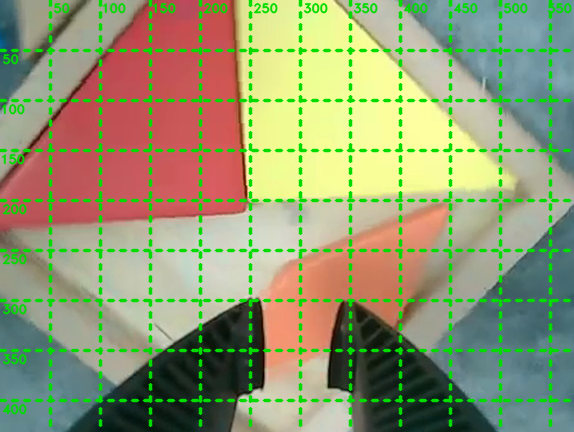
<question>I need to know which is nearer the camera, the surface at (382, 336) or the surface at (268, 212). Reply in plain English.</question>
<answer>The surface at (382, 336), it seems.</answer>
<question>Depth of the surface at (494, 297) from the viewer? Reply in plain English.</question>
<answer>It's 17.3 cm away.</answer>
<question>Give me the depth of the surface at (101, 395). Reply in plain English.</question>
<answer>That's 17.5 cm.</answer>
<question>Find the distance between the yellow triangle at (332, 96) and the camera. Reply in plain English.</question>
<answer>It's about 15.2 cm away.</answer>
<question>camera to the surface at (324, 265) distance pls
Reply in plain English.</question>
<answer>The camera is 16.3 cm from the surface at (324, 265).</answer>
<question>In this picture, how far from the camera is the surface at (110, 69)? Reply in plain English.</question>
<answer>14.9 cm or so.</answer>
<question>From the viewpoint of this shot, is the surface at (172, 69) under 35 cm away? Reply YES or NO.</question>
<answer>YES</answer>
